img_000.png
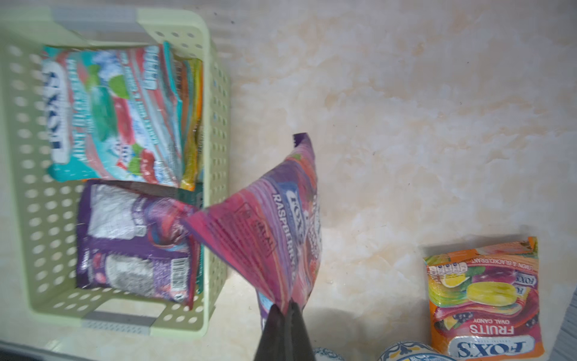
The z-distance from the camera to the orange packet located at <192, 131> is 9.0 in.
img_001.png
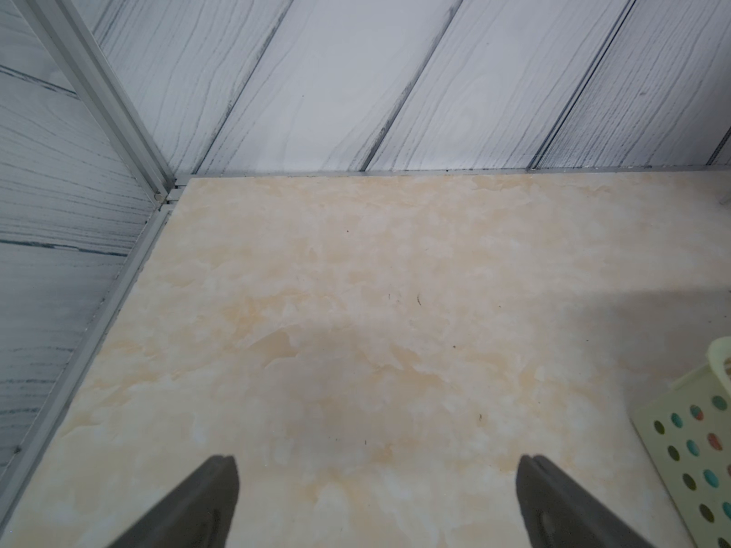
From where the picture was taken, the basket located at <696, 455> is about 6.8 in away.
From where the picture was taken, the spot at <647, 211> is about 13.7 in away.
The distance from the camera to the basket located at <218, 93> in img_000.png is 8.6 in.
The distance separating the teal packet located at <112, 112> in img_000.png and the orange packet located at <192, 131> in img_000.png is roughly 3.0 in.
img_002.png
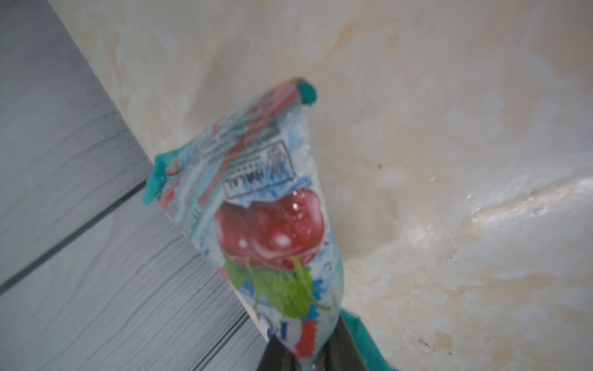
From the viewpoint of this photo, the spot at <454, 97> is 4.3 in away.
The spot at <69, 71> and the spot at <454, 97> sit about 15.5 in from each other.
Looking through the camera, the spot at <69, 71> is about 9.7 in away.
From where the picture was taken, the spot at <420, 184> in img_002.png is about 5.2 in away.
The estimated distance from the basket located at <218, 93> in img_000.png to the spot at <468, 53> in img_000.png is 11.4 in.
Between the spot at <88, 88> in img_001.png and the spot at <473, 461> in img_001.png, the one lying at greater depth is the spot at <88, 88> in img_001.png.
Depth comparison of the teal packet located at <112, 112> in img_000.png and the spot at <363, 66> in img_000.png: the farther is the spot at <363, 66> in img_000.png.
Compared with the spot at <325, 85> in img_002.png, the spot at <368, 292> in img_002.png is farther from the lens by 1.7 in.
